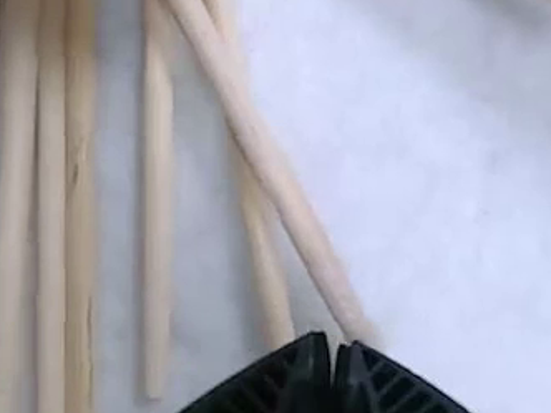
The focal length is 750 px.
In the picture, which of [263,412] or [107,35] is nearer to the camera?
[263,412]

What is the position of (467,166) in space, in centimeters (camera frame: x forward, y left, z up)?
(15.2, -3.9, 0.8)

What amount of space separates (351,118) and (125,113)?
47mm

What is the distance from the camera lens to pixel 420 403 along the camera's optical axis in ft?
0.372

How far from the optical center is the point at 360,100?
0.517 ft

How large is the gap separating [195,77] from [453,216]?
6.2 cm

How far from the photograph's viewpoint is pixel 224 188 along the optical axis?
0.158 m

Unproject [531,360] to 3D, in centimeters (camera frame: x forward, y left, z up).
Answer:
(14.2, -5.1, -3.0)

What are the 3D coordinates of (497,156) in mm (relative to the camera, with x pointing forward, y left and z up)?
(151, -45, 10)

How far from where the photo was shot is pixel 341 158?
6.14 inches

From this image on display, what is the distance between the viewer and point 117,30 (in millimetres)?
167

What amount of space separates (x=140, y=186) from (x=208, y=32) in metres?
0.035

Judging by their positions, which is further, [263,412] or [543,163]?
[543,163]

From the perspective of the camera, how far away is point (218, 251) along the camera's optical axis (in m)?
0.156

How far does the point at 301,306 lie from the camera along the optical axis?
152mm

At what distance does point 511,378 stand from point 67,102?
0.352 feet

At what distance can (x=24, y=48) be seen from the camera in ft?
0.542

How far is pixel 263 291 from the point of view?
5.96 inches

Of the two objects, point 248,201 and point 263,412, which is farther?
point 248,201

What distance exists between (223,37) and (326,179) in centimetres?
3.7

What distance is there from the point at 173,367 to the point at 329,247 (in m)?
0.039
